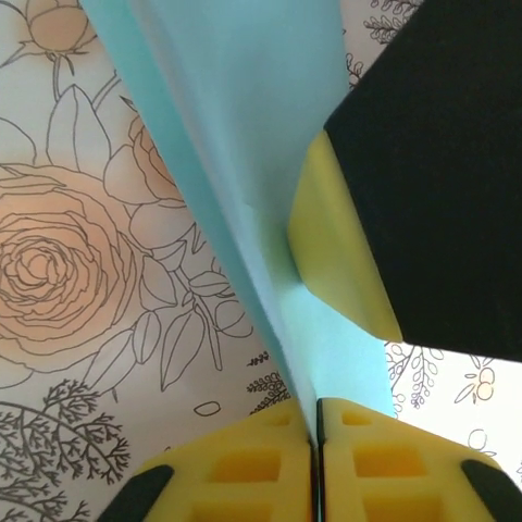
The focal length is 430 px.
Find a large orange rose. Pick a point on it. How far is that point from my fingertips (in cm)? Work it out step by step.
Where the fingertips would meet: at (317, 416), depth: about 9.4 cm
Large orange rose: at (50, 260), depth: about 8.8 cm
Ahead = object depth - fingertip depth = 8.8 - 9.4 = -0.6 cm
Right of the fingertips: about -5.6 cm
Down from the fingertips: about -3.5 cm
Total distance = sqrt(ahead^2 + right^2 + down^2) = sqrt((-0.6)^2 + (-5.6)^2 + (-3.5)^2) = 6.6 cm
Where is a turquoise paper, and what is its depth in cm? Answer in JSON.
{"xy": [234, 82], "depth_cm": 10.2}
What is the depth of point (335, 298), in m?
0.079
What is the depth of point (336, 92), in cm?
11.2
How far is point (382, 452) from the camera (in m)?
0.070
